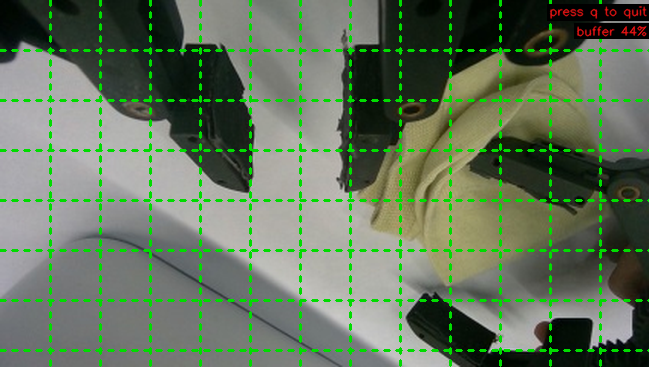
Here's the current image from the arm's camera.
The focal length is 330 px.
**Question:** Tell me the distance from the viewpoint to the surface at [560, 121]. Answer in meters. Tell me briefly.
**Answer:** Maybe 0.112 m.

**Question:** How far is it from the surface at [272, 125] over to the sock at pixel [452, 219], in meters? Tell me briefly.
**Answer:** Approximately 0.084 m.

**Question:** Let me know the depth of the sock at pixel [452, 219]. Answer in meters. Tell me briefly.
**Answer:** 0.139 m, roughly.

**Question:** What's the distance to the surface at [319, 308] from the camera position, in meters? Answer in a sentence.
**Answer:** That's 0.198 m.

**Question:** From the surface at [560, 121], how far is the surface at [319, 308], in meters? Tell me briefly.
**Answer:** 0.154 m

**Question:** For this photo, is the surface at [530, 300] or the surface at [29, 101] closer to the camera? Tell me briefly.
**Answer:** The surface at [29, 101], by the look of it.

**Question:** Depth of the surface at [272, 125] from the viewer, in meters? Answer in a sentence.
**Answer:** The depth is 0.137 m.

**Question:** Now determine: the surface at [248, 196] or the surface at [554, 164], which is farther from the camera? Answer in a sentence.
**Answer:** It's the surface at [248, 196].

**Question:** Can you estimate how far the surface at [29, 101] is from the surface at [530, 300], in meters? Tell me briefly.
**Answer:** Roughly 0.272 m in a straight line.

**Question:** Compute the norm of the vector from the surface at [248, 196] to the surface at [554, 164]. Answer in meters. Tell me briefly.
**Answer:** Approximately 0.119 m.

